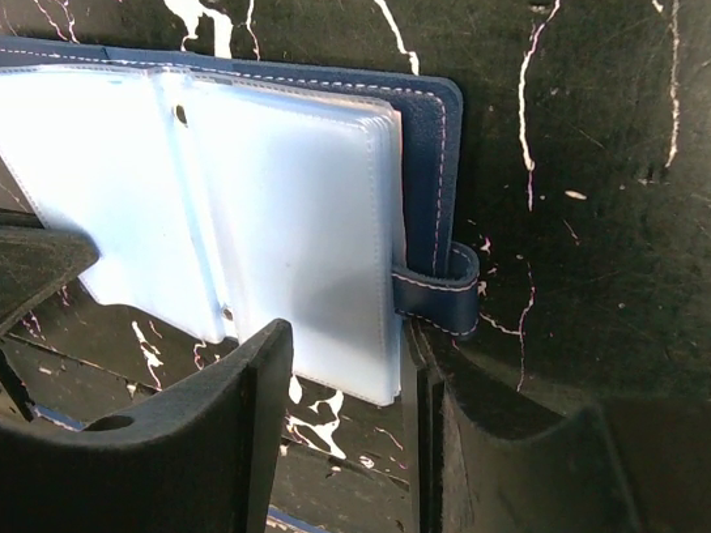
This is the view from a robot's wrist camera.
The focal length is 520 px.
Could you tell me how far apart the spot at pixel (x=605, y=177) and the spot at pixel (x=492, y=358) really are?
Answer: 63 millimeters.
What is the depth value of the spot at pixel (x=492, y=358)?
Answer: 149 millimeters.
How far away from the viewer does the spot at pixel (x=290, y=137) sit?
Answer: 120 millimeters.
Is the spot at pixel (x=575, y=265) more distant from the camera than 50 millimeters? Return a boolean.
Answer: True
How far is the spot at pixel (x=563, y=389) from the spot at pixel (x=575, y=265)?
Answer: 42 millimeters.
